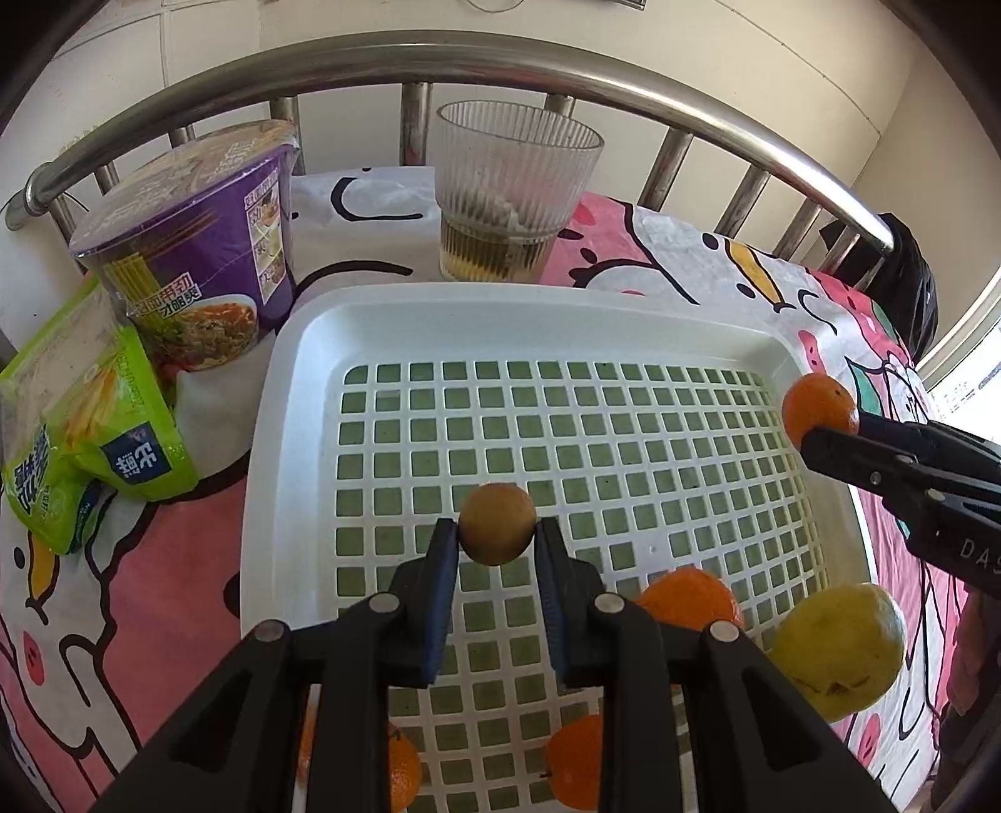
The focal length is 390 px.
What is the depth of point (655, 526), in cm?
15.9
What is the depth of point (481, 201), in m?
0.168
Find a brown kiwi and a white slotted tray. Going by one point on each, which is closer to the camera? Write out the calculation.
Brown kiwi: at (497, 524), depth ≈ 11.5 cm
White slotted tray: at (512, 318), depth ≈ 18.0 cm
Compare the depths: 11.5 < 18.0
Closer: brown kiwi
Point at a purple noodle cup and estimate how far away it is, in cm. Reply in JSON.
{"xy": [196, 250], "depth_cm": 11.1}
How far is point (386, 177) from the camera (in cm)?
27.6
